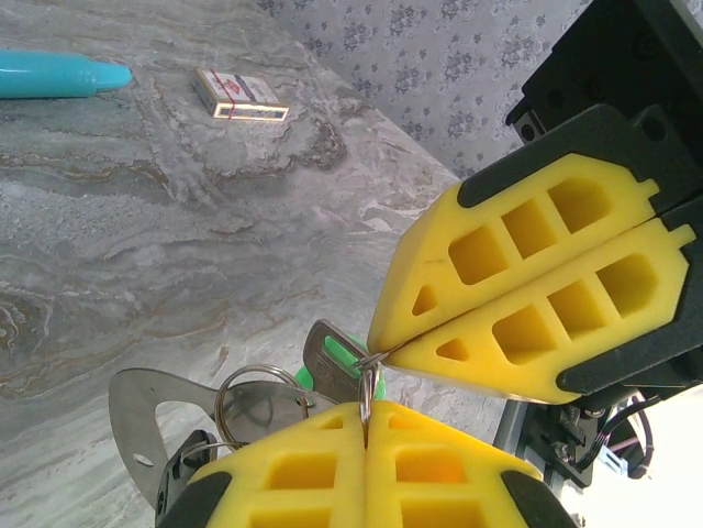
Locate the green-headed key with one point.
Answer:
(343, 365)

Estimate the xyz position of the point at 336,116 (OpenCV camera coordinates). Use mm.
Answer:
(-27, -196, 568)

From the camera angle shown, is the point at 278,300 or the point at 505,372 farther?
the point at 278,300

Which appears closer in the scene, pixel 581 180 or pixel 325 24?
pixel 581 180

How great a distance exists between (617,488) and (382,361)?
41.6 centimetres

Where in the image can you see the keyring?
[364,394]

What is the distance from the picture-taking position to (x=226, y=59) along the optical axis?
1.705 feet

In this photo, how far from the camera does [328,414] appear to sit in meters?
0.08

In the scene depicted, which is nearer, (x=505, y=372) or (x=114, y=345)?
(x=505, y=372)

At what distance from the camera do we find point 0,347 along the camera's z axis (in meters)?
0.22

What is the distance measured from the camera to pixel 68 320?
24.8 cm

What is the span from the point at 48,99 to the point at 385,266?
0.32 m

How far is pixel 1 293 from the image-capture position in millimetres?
240

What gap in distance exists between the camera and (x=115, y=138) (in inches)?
13.96

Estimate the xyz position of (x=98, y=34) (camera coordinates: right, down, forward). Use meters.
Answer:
(-0.260, -0.231, 0.428)

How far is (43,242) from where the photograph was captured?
0.27 m

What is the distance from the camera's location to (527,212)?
0.297 ft

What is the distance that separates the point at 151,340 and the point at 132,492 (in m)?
0.09

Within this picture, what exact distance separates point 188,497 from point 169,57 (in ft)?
1.68
